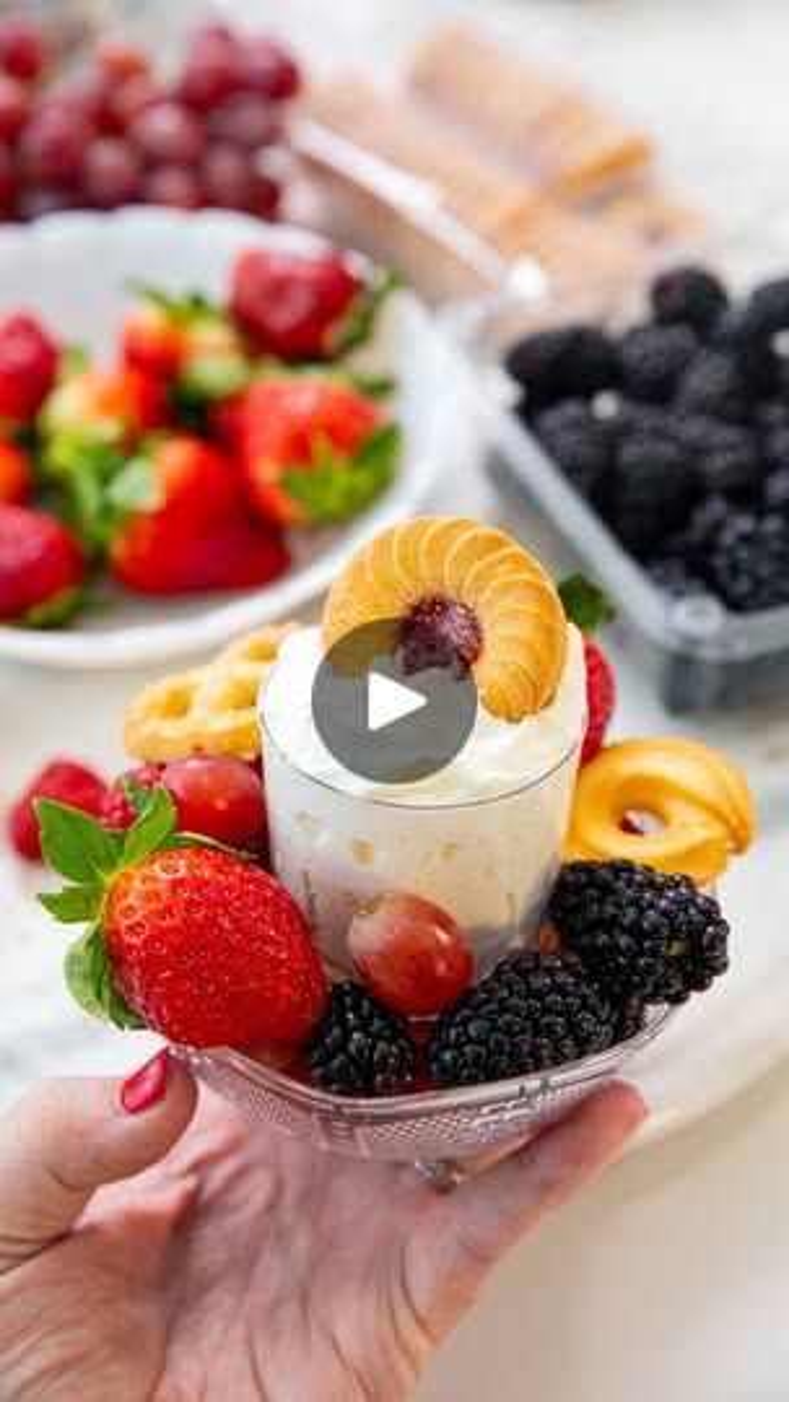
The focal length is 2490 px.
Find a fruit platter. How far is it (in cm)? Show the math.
Pixel: (398, 881)
Opposite edges: (45, 907), (751, 824)
Apparent span = √((751 − 45)² + (907 − 824)²) = 711 px
Physical span ≈ 13.7 cm
Depth = focal length × physical span ÷ apparent span = 2490 × 13.7 ÷ 711 = 48.0 cm
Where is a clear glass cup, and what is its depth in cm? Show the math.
Pixel: (419, 852)
Opposite edges: (271, 842), (559, 863)
Apparent span = √((559 − 271)² + (863 − 842)²) = 289 px
Physical span ≈ 5.6 cm
Depth = focal length × physical span ÷ apparent span = 2490 × 5.6 ÷ 289 = 48.2 cm
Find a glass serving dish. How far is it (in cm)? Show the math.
Pixel: (419, 1112)
Opposite edges: (211, 1086), (663, 1029)
Apparent span = √((663 − 211)² + (1086 − 1029)²) = 456 px
Physical span ≈ 9.1 cm
Depth = focal length × physical span ÷ apparent span = 2490 × 9.1 ÷ 456 = 49.7 cm
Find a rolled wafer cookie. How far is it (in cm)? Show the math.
Pixel: (525, 112)
Opposite edges: (419, 50), (631, 172)
Apparent span = √((631 − 419)² + (172 − 50)²) = 245 px
Physical span ≈ 8.9 cm
Depth = focal length × physical span ÷ apparent span = 2490 × 8.9 ÷ 245 = 90.5 cm
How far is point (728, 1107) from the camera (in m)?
0.59
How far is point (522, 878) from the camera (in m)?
0.49
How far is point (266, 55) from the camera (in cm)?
87.5
